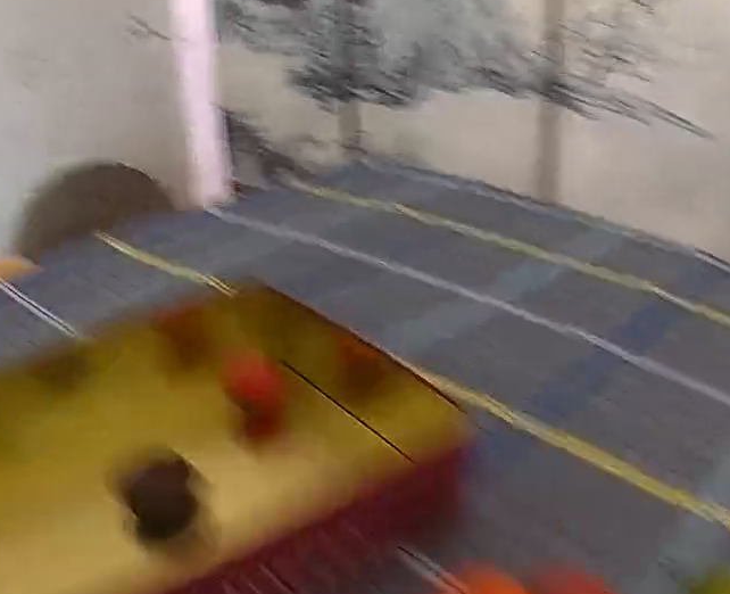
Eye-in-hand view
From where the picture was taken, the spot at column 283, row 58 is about 1629 millimeters away.
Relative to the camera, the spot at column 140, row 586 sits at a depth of 190 millimeters.
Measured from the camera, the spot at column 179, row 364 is 373 millimeters away.
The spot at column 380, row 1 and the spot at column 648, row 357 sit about 1173 millimeters from each other.
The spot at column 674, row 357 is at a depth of 418 millimeters.
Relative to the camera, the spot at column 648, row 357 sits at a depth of 418 millimeters.
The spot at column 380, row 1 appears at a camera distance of 1381 millimeters.
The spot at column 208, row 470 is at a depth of 324 millimeters.
